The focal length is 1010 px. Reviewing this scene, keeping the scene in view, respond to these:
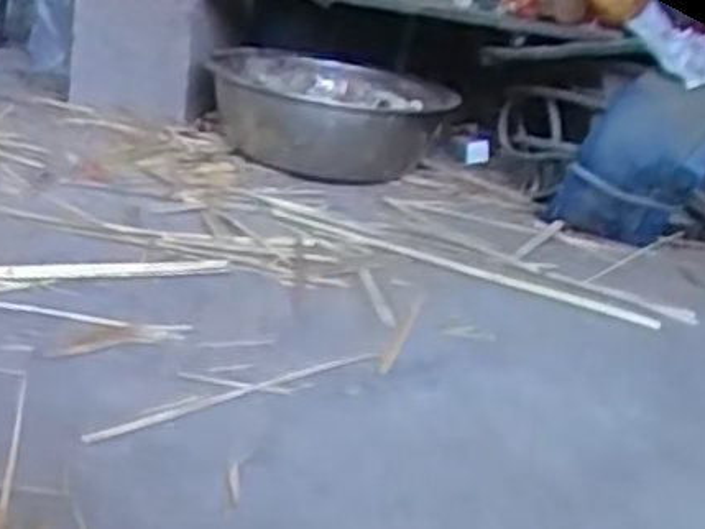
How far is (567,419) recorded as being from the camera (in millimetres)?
888

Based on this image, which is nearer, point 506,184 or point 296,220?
point 296,220

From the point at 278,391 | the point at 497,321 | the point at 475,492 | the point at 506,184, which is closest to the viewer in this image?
the point at 475,492

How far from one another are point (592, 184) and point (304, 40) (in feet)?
1.581

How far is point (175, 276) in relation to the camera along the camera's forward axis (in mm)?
1046

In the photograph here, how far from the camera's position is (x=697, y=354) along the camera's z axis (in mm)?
1002

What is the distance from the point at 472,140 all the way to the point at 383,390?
714 millimetres

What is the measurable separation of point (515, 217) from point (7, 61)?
3.014 feet

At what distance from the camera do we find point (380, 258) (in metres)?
1.152

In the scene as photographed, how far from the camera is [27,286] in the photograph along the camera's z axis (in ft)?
3.203

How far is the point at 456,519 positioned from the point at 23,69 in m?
1.224

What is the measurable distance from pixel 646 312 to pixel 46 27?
1024 millimetres

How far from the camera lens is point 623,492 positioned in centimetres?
79.2

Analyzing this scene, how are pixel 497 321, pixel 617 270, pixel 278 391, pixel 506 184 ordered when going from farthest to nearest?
pixel 506 184 > pixel 617 270 > pixel 497 321 > pixel 278 391

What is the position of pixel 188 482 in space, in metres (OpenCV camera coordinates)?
(-0.122, 0.161, 0.742)

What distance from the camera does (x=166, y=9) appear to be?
4.856ft

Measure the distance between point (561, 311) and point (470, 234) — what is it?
17.1 centimetres

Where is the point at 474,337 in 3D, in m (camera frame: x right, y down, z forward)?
(0.123, 0.074, 1.025)

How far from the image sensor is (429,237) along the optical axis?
120.3 cm

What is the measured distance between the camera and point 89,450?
29.68 inches

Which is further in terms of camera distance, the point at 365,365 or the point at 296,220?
the point at 296,220

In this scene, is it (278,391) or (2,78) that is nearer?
(278,391)

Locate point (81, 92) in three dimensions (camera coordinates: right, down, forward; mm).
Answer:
(-446, -283, 1647)
